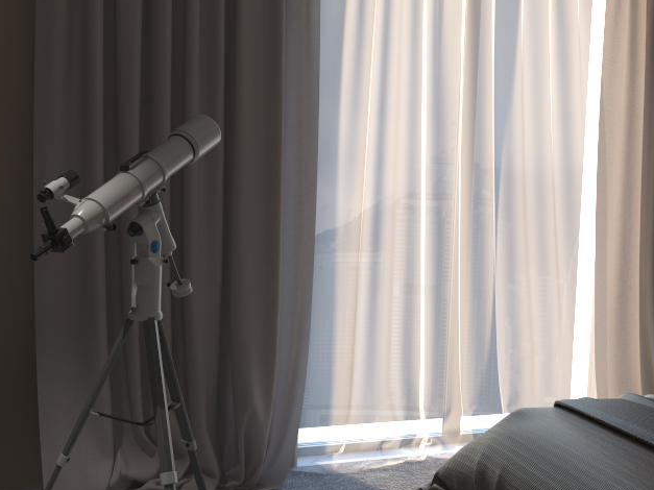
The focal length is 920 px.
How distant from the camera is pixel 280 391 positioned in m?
3.75

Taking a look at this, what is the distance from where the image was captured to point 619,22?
4.31m

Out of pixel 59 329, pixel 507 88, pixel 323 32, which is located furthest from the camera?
pixel 507 88

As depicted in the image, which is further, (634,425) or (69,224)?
(69,224)

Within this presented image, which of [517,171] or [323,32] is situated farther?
[517,171]

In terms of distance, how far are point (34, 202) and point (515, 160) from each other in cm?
203

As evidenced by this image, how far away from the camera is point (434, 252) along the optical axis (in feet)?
13.5

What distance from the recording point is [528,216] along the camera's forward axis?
4265 mm

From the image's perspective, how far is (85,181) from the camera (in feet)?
11.5

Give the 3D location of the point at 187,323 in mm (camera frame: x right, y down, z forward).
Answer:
(-515, 297, 3564)

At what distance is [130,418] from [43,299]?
21.4 inches

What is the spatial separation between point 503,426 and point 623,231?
85.8 inches

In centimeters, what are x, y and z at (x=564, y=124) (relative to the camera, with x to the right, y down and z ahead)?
(114, -58, 431)

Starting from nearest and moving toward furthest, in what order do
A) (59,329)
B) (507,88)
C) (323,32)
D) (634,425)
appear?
(634,425)
(59,329)
(323,32)
(507,88)

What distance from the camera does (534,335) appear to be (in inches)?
170

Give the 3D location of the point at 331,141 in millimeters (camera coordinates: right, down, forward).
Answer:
(23, -434, 3896)

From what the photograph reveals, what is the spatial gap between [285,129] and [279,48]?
32 centimetres

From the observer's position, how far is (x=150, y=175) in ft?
9.63

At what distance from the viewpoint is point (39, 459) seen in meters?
3.63

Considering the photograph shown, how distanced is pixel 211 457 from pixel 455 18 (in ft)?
6.91

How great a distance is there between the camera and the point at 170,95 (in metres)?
3.57

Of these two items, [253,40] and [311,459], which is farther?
[311,459]

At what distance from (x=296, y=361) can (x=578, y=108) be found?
71.1 inches
